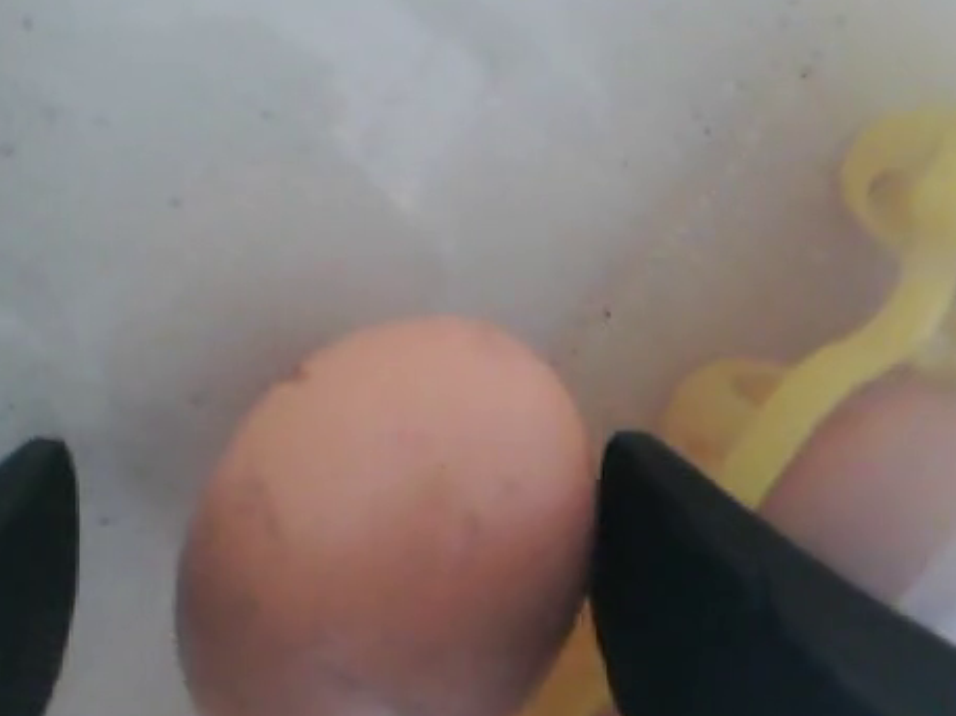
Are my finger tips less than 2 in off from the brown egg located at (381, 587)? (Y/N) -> Y.
